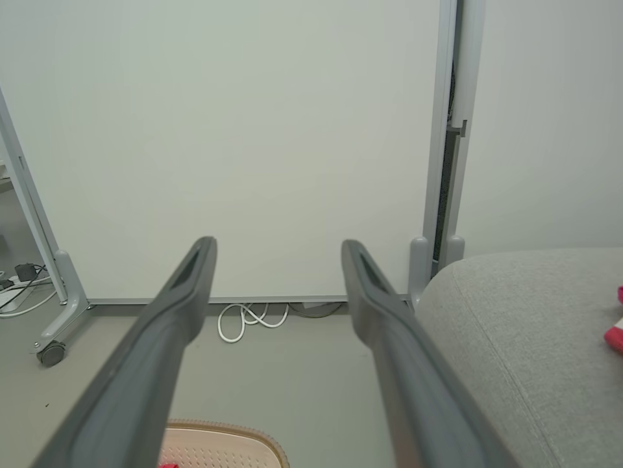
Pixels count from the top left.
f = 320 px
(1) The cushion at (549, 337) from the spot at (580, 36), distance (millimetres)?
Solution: Estimated: 607 mm.
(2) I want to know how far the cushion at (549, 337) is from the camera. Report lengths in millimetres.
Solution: It's 321 mm away.
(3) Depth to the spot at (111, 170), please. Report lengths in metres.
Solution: The spot at (111, 170) sits about 0.728 m away.
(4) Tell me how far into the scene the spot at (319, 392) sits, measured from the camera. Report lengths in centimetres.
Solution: 69.1 cm or so.
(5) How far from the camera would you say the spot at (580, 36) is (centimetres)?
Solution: 60.0 cm or so.
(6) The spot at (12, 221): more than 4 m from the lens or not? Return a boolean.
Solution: false
